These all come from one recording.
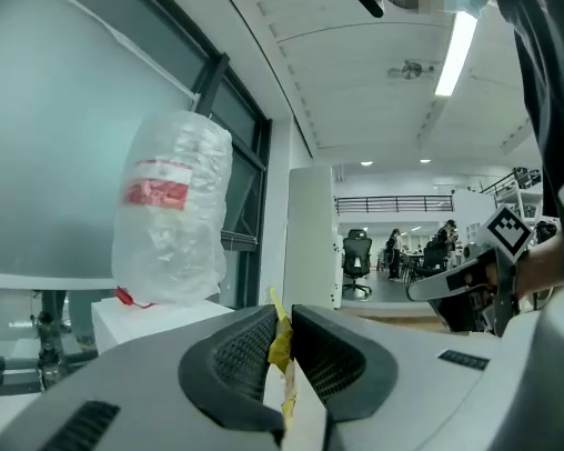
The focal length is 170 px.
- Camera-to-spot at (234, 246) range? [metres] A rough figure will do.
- It's 1.4 metres away.
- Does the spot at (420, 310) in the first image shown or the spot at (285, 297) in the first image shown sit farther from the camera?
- Farther: the spot at (420, 310) in the first image shown
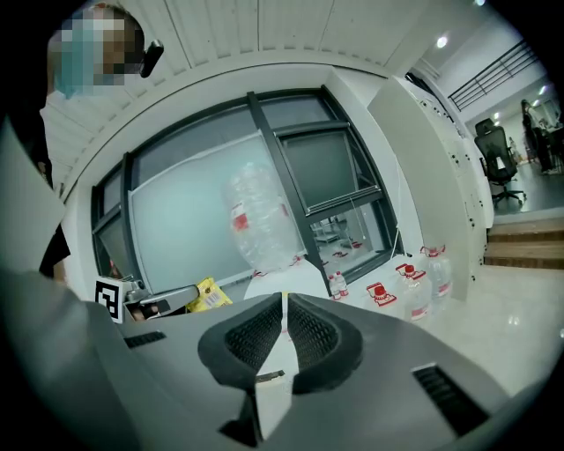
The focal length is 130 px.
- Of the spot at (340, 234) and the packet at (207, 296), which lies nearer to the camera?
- The packet at (207, 296).
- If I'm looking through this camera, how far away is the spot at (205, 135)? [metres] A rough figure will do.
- Roughly 1.2 metres.
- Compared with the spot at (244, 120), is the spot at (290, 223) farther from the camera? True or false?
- False
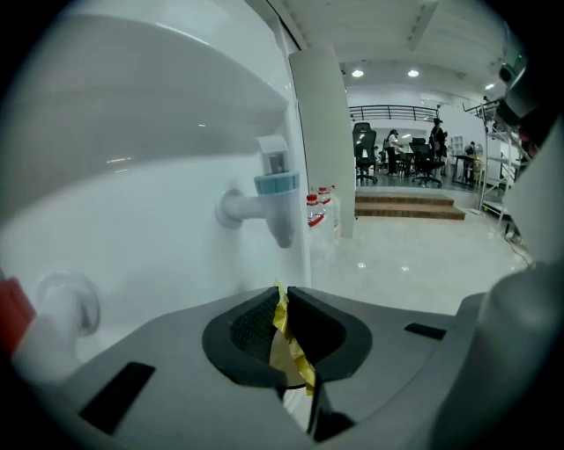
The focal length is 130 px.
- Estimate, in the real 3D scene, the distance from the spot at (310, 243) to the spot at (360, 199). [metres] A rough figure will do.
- Around 1.9 metres, point to point.
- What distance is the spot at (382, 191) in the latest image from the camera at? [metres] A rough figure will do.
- The camera is 2.0 metres from the spot at (382, 191) in the latest image.
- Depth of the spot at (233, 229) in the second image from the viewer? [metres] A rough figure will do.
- 0.5 metres.
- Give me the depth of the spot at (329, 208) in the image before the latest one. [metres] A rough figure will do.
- 1.1 metres.
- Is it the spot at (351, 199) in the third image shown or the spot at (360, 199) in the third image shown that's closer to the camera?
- That's the spot at (351, 199) in the third image shown.
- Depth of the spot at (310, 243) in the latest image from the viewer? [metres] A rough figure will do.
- Approximately 0.5 metres.
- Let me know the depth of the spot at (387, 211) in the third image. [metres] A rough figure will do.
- Close to 1.6 metres.
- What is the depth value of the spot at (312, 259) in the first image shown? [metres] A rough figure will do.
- Depth: 1.5 metres.
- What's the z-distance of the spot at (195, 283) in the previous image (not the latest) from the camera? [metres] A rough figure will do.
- Approximately 1.1 metres.
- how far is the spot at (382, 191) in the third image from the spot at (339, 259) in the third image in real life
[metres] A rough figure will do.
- They're about 1.9 metres apart.
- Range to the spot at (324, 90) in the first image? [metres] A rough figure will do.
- The depth is 1.8 metres.
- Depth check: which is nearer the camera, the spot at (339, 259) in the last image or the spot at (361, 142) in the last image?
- The spot at (339, 259) in the last image, it seems.
